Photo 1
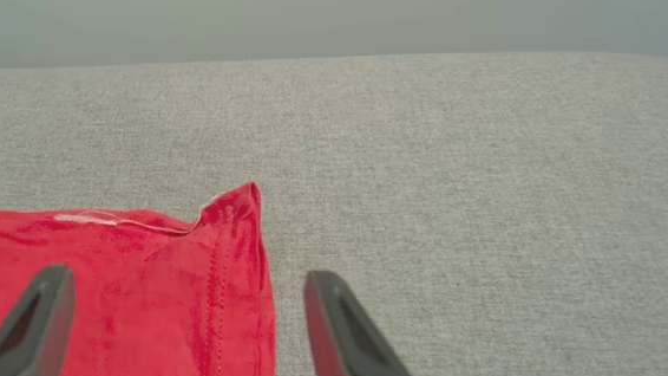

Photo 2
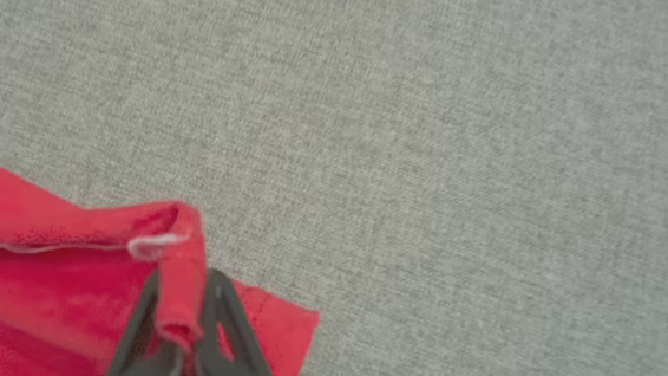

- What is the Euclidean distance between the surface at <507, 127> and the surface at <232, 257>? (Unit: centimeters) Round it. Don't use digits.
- nine centimetres
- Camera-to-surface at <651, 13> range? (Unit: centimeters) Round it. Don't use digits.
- twenty-four centimetres
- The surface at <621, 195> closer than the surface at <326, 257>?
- no
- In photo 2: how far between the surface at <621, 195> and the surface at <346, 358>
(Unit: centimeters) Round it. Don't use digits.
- ten centimetres
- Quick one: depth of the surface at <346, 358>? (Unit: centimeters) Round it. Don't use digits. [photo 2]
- sixteen centimetres
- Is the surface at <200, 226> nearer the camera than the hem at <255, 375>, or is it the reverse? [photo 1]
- the hem at <255, 375>
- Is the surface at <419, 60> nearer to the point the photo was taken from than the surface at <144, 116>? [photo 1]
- no
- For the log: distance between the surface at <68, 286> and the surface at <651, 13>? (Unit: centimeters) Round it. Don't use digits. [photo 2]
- twenty-two centimetres
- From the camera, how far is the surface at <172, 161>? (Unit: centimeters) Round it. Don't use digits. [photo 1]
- twenty-seven centimetres
